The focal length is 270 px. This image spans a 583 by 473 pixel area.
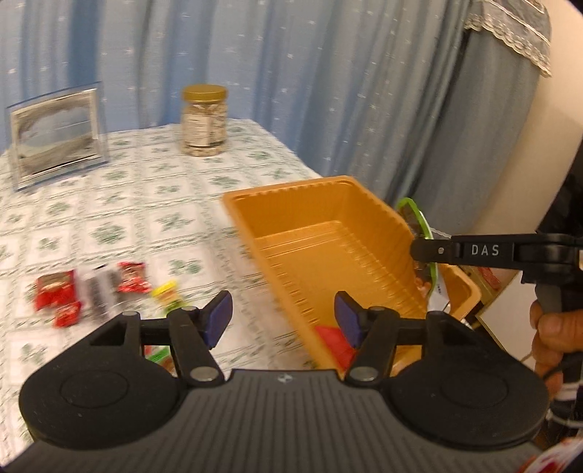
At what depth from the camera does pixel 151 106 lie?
0.643 metres

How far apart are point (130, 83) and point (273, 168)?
1.532 ft

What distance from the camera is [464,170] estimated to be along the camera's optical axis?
0.984m

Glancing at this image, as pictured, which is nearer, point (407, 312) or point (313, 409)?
point (313, 409)

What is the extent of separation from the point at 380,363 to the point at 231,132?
0.690 metres

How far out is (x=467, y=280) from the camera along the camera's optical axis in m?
0.264

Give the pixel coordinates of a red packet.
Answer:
[333,344]

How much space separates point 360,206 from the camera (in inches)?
15.60

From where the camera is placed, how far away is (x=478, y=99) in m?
0.800

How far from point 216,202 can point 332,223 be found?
18.5 centimetres

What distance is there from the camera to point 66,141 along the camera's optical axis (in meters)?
0.383

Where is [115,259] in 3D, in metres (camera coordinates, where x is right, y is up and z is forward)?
(-0.215, -0.037, 0.297)

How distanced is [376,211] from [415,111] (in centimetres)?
98.8

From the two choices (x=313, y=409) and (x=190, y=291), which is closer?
(x=313, y=409)

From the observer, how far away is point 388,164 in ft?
4.036

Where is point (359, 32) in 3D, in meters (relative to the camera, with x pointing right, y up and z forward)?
(0.255, 0.671, 0.719)

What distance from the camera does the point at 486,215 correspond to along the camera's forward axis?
4.080 ft

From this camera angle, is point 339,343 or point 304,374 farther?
point 339,343
